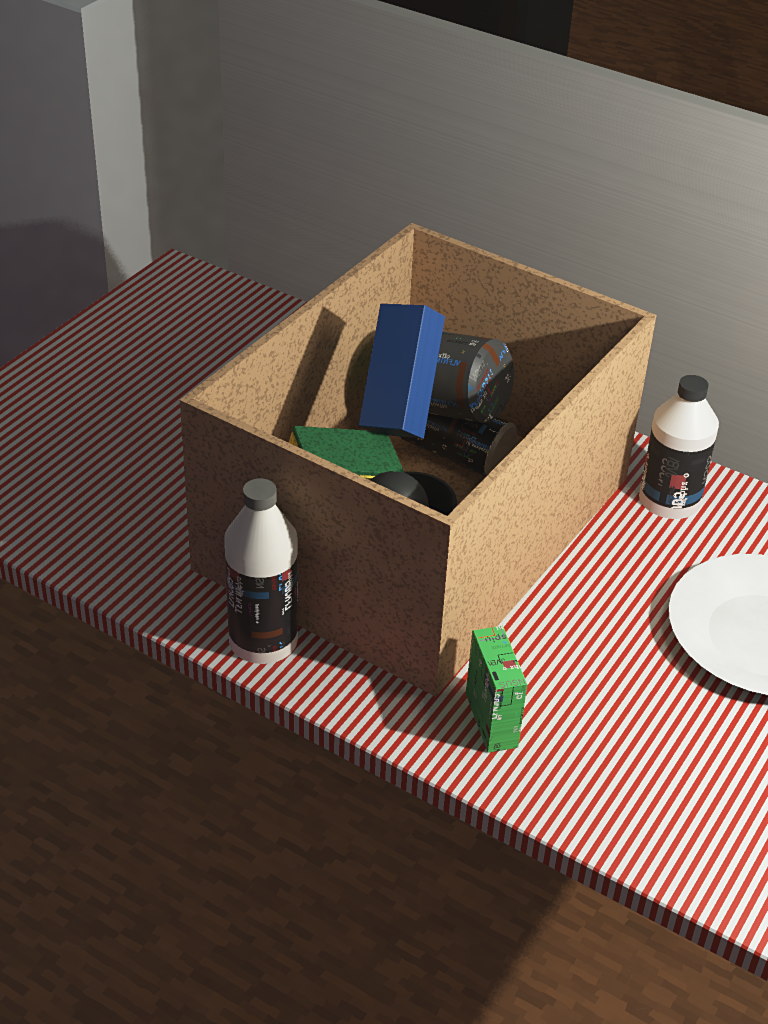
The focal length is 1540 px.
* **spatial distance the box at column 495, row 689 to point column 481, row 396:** 0.37 meters.
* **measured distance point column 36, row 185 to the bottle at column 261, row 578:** 1.10 meters.
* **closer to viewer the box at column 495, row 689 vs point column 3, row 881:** The box at column 495, row 689.
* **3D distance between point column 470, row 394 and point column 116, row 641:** 1.31 meters.
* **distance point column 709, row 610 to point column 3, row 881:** 1.28 meters.
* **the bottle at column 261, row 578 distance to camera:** 1.42 meters.
